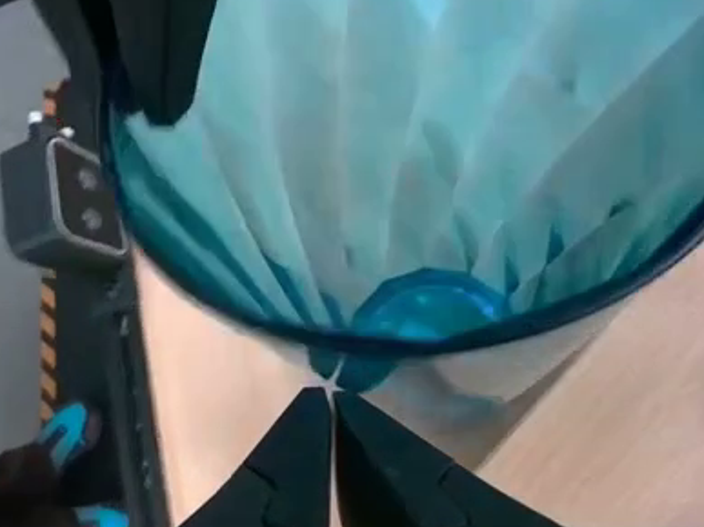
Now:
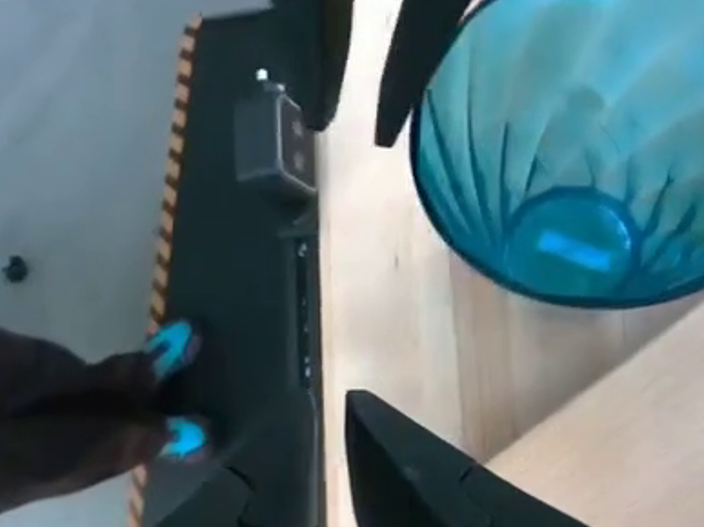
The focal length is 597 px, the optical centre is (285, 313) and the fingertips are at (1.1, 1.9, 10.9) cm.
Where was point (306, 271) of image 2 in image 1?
[132, 355]
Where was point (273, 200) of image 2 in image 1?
[73, 268]
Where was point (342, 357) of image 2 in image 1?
[186, 456]
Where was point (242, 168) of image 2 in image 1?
[19, 236]
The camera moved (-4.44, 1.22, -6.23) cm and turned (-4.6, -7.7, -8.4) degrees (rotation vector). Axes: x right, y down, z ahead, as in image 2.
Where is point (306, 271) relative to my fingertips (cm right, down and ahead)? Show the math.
Match in image 1: (132, 355)
Lens distortion: small
With the camera's turn undone = (132, 355) rotated by (4.6, 7.7, 8.4) degrees = (214, 290)
Parallax in x = 214 - 306 = -92 px
Pixels from centre = 214 - 285 = -71 px
Depth = (focal length · move right - pixels from centre · move ahead) / parallax = (597 · (-4.44) - (-71) · (-6.23)) / (-92) = (-2650.68 - 442.33) / (-92) = -3093.01 / (-92) = 33.6 cm
Right of the camera = (x - centre x) · depth / focal length = (306 - 285) · 33.6 / 597 = 1.2 cm
Down from the camera = (y - centre y) · depth / focal length = (271 - 313) · 33.6 / 597 = -2.4 cm
Offset = (right, down, depth) - fingertips = (1.2, -2.4, 33.6) - (1.1, 1.9, 10.9) = (0.1, -4.3, 22.7) cm
If I closed now, would that point be between the fingertips? no
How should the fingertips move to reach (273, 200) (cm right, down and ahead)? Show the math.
Match in image 1: (73, 268)
Lens distortion: small
With the camera's turn undone = (73, 268) rotated by (4.6, 7.7, 8.4) degrees = (170, 198)
Parallax in x = 170 - 273 = -103 px
Pixels from centre = 170 - 285 = -115 px
Depth = (focal length · move right - pixels from centre · move ahead) / parallax = (597 · (-4.44) - (-115) · (-6.23)) / (-103) = (-2650.68 - 716.45) / (-103) = -3367.13 / (-103) = 32.7 cm
Right of the camera = (x - centre x) · depth / focal length = (273 - 285) · 32.7 / 597 = -0.7 cm
Down from the camera = (y - centre y) · depth / focal length = (200 - 313) · 32.7 / 597 = -6.2 cm
Offset = (right, down, depth) - fingertips = (-0.7, -6.2, 32.7) - (1.1, 1.9, 10.9) = (-1.8, -8.1, 21.8) cm
If I closed now, would that point be between the fingertips? no
